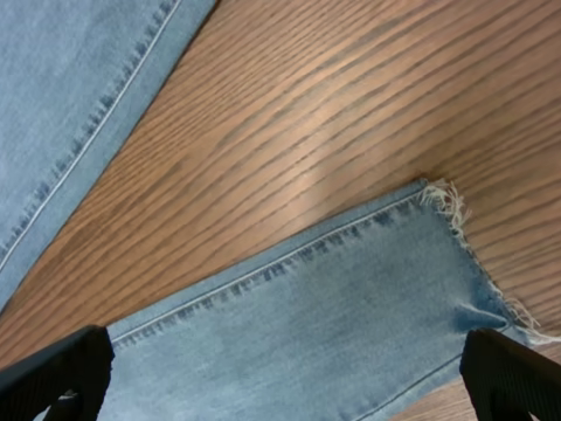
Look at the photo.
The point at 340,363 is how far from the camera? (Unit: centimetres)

27.7 centimetres

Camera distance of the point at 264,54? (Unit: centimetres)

24.3 centimetres

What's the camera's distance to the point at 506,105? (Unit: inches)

8.5 inches

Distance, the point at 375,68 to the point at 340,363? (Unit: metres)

0.205 metres

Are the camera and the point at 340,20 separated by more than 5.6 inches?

Yes

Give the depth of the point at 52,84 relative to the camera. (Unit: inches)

11.3 inches

